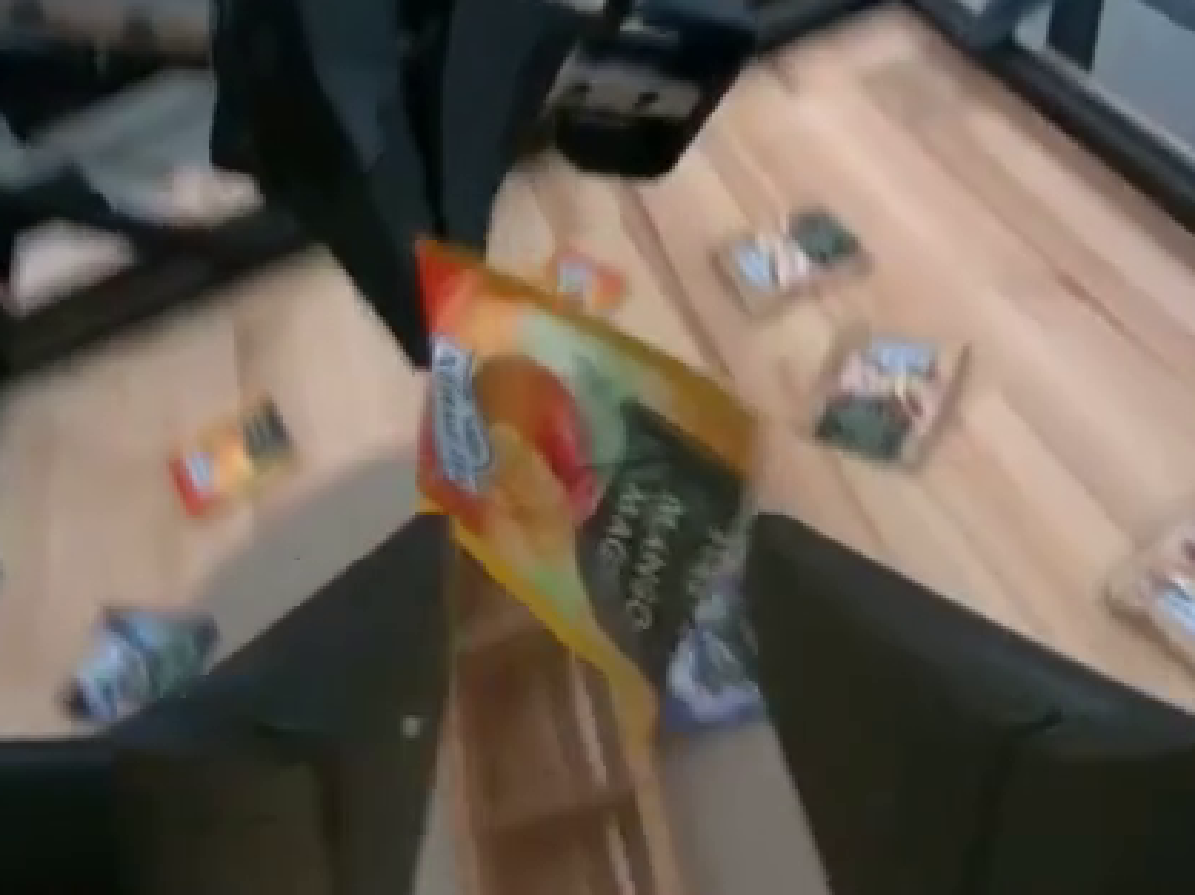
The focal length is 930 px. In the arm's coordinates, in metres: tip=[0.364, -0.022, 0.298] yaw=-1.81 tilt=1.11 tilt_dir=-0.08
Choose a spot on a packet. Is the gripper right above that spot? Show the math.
Packet: pixel (573, 504)
Going straight down, the gripper lands at: (653, 642)
Gap right in the image ≈ -0.009 m
Gap up in the image ≈ 0.019 m
Image right, in the arm's axes = (cos(yaw), sin(yaw)) = (cos(-1.81), sin(-1.81)) = (-0.237, -0.972)
Image up, in the arm's axes = (-sin(yaw), cos(yaw)) = (0.972, -0.237)
Move = gap right × image right + gap up × image up = -0.009 × (-0.237, -0.972) + 0.019 × (0.972, -0.237) = (0.021, 0.004) m
Goal = tip + move = (0.364, -0.022) + (0.021, 0.004) = (0.385, -0.018) m
Distance to move = √(0.021² + 0.004²) = 0.021 m
Lined up (within 0.02 m)? 0.021 ≥ 0.02, so no
